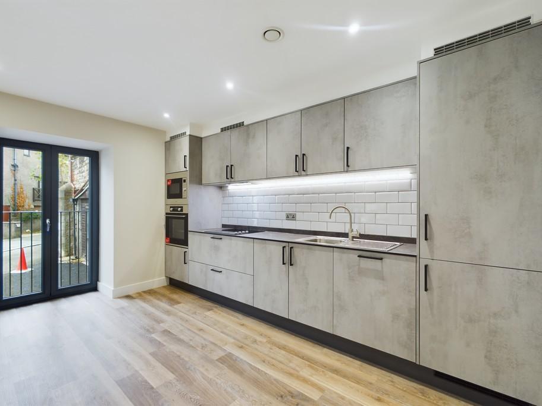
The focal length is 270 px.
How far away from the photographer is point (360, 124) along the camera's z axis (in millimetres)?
2472

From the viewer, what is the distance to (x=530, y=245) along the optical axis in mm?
1597

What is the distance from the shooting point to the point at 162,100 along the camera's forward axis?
3.16 m

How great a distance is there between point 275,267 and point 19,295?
133 inches

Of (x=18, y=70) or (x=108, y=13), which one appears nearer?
(x=108, y=13)

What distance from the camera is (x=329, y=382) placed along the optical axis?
2.00 metres

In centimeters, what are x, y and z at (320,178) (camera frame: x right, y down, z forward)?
(56, -28, 302)

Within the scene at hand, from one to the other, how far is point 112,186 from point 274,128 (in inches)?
98.9

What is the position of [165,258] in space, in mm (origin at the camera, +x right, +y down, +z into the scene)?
(-1754, 924, 4349)

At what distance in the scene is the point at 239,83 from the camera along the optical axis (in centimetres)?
275

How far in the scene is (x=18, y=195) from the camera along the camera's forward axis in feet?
10.9

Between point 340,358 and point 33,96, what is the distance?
4.26m

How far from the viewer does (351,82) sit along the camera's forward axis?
2584 mm

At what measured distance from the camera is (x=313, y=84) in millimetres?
2759

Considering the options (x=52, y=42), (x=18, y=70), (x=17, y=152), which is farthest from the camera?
(x=17, y=152)

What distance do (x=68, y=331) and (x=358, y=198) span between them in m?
3.36

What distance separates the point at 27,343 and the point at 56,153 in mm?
2445

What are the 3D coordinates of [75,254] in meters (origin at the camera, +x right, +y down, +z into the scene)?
(-2.91, 0.76, 3.88)

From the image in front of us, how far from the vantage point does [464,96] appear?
1.80 m

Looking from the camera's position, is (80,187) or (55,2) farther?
(80,187)

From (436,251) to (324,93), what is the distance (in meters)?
1.82

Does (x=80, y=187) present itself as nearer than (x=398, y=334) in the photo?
No

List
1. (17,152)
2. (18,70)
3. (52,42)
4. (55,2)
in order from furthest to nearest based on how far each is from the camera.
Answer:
(17,152), (18,70), (52,42), (55,2)
